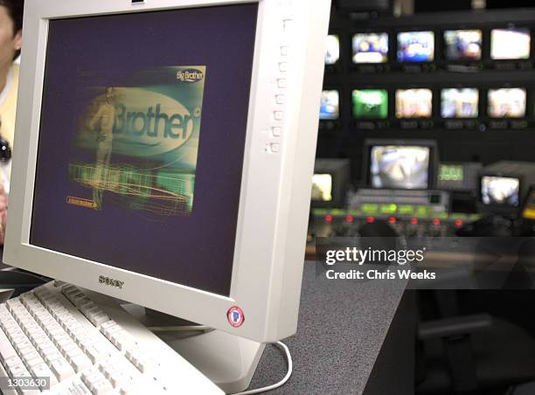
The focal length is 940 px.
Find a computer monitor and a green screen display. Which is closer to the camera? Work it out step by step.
Computer monitor: pixel (400, 163), depth ≈ 328.9 cm
Green screen display: pixel (371, 104), depth ≈ 393.7 cm
Comparison: 328.9 < 393.7
Closer to the camera: computer monitor
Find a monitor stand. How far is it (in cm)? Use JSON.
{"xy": [206, 349], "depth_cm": 88.5}
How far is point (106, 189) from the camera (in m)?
0.899
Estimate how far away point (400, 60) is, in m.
3.840
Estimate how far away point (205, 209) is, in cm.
81.9
